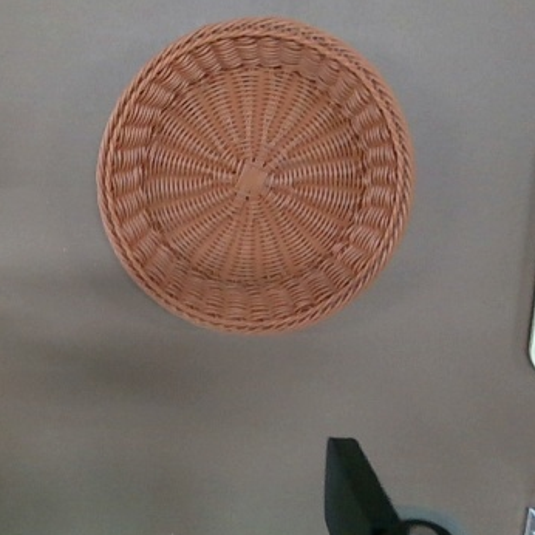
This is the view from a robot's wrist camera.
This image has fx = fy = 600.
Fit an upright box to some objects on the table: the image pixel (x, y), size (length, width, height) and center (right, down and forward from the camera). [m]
1. round wicker basket: [255, 175], [0.283, 0.281, 0.060], [-0.014, -0.084, 0.583] m

